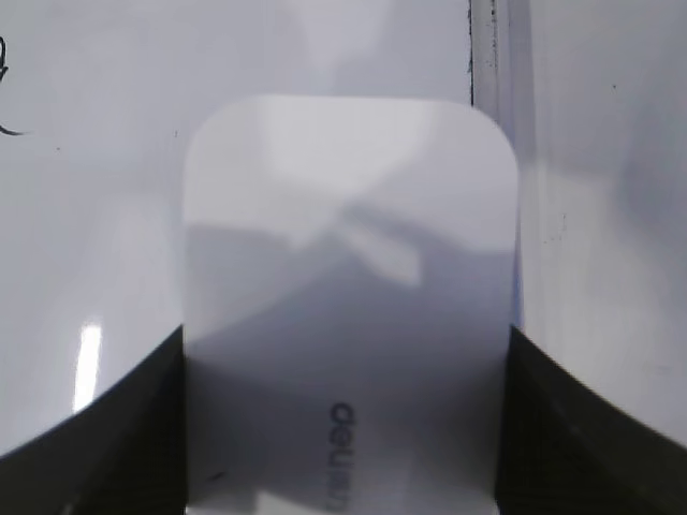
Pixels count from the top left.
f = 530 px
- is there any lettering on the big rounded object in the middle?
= yes, there's some blurry lettering running sideways near its bottom.
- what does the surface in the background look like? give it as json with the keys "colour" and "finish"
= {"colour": "white", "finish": "glossy"}
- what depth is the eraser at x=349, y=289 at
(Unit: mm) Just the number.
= 96
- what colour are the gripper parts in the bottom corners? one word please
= black
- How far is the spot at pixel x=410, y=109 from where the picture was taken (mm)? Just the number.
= 94
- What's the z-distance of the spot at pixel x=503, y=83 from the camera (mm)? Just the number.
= 253
